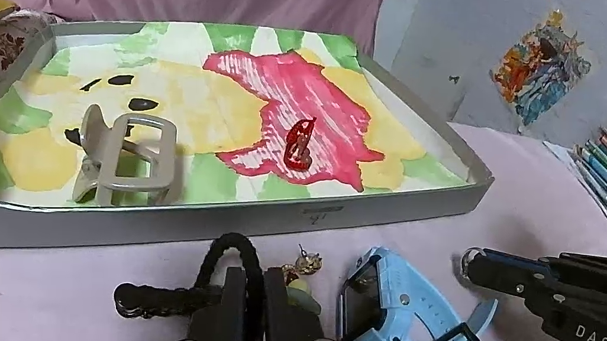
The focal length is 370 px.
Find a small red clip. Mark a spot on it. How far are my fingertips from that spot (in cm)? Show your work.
Where the fingertips would meet: at (252, 281), depth: about 13.1 cm
Small red clip: at (300, 145), depth: about 25.1 cm
Forward = object depth - fingertip depth = 25.1 - 13.1 = 12.0 cm
Right of the fingertips: about 3.3 cm
Down from the fingertips: about -6.4 cm
Total distance = sqrt(forward^2 + right^2 + down^2) = sqrt(12.0^2 + 3.3^2 + (-6.4)^2) = 14.0 cm
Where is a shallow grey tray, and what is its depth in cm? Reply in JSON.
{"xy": [152, 218], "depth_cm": 15.8}
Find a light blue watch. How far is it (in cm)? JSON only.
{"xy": [399, 310], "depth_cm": 13.3}
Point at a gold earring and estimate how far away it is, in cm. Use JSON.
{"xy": [300, 270], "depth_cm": 18.6}
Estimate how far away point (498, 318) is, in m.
0.19
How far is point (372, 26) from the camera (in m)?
1.34
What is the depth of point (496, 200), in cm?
29.2
